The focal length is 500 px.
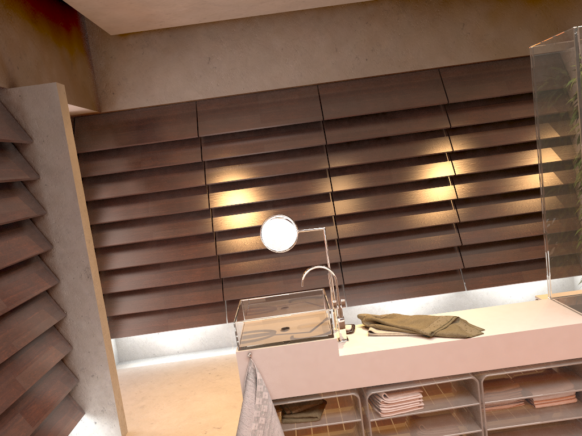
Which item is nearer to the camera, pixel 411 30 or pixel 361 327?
pixel 361 327

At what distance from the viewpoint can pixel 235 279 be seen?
4135 millimetres

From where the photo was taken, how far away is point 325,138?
4.07 m

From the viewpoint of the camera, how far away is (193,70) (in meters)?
3.93

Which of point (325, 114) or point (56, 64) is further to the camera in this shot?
point (325, 114)

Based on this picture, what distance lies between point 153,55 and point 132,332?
2.22 metres

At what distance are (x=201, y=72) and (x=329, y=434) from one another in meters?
2.82

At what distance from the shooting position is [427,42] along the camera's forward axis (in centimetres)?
394

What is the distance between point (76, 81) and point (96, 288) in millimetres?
1611

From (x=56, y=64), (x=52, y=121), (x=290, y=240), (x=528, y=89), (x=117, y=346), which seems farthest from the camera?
(x=117, y=346)

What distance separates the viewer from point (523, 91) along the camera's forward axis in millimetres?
3924

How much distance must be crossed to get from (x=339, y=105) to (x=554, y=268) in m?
2.13

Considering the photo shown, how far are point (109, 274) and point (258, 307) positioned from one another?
214cm

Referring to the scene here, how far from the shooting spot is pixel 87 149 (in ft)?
12.8

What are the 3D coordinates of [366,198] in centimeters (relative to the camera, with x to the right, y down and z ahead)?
(60, -15, 405)

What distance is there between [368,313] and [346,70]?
79.3 inches

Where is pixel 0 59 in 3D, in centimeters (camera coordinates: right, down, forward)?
(-148, -81, 257)

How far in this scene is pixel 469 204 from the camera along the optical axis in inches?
161

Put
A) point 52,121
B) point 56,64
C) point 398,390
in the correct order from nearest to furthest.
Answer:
point 398,390 < point 52,121 < point 56,64

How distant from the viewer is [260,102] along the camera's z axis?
401cm

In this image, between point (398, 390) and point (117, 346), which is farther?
point (117, 346)

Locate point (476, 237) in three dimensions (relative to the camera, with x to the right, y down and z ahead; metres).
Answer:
(1.50, 0.16, 4.07)

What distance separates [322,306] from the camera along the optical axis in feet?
7.97
